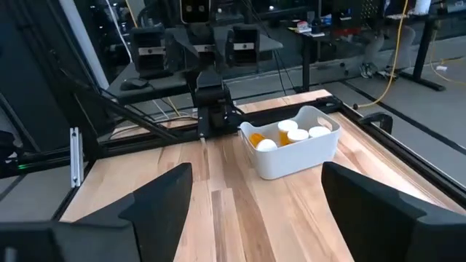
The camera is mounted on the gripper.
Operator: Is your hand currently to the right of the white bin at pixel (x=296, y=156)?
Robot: no
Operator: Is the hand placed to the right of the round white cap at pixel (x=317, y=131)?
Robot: no
